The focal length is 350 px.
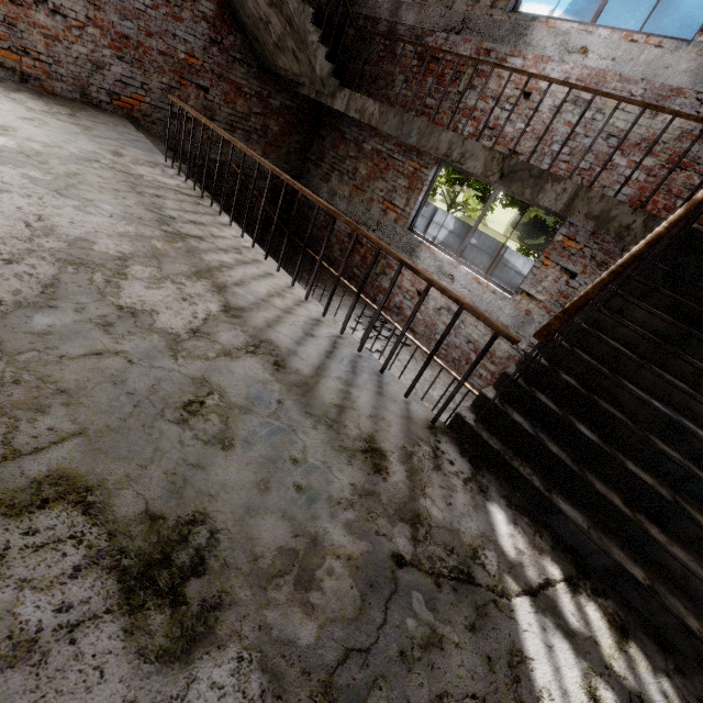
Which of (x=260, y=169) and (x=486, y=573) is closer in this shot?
(x=486, y=573)

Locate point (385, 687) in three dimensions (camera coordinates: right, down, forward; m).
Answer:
(0.11, 1.12, 1.17)

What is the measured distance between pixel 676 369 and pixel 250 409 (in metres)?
2.92

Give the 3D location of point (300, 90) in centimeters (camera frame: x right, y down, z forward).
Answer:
(-94, -478, 645)

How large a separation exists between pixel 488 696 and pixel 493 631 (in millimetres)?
233

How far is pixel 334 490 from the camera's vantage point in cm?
171

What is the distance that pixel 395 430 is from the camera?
7.34ft

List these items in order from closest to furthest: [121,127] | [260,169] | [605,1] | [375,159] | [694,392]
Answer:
1. [694,392]
2. [605,1]
3. [121,127]
4. [375,159]
5. [260,169]

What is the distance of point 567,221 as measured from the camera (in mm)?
5203

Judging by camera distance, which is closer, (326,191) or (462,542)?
(462,542)

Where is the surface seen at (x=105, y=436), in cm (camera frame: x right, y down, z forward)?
(-104, 36, 149)

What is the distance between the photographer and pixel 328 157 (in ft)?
27.4

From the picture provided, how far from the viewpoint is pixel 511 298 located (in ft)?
19.4

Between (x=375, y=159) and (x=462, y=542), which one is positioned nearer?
(x=462, y=542)

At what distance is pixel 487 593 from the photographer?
1578mm

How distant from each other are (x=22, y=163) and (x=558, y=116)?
257 inches

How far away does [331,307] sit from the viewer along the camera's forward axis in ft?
23.7

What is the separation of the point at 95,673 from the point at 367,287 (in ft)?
24.8

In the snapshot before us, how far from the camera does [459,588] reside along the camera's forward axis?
155 cm

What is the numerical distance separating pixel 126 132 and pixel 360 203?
4412mm

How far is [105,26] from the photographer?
543cm

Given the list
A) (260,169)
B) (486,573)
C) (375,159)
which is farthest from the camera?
(260,169)

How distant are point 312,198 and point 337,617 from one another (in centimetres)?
280
